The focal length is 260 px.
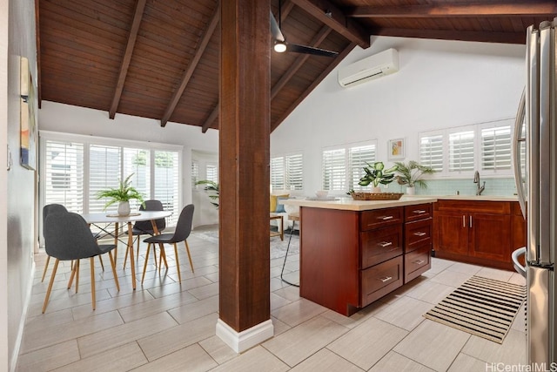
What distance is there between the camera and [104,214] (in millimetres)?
3340

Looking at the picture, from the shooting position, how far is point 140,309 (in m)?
2.28

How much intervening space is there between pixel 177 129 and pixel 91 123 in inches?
67.8

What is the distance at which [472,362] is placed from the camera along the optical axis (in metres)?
1.58

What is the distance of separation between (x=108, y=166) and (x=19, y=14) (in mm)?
3855

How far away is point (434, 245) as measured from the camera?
3.78 metres

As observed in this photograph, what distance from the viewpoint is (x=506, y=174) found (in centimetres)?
367

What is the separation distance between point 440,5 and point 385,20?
1.18m

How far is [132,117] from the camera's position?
5695 millimetres

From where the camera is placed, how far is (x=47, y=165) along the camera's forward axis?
184 inches

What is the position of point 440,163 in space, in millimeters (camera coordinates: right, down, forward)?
(2622, -365, 4273)

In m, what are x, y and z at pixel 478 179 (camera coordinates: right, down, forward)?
(2.91, -0.10, 3.86)

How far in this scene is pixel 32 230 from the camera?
11.5ft

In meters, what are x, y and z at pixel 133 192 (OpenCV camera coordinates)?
(-1.96, 0.08, 3.57)

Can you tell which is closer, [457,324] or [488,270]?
[457,324]

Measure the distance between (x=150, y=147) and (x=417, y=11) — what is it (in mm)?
5449

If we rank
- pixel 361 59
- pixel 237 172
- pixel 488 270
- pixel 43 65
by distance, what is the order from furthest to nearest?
pixel 361 59 → pixel 43 65 → pixel 488 270 → pixel 237 172

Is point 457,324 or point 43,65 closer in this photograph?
point 457,324

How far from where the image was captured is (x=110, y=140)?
532cm

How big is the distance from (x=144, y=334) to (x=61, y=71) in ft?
15.2

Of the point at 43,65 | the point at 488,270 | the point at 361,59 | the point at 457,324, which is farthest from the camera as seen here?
the point at 361,59

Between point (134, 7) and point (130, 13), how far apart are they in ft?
0.47

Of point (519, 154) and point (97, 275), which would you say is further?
point (97, 275)
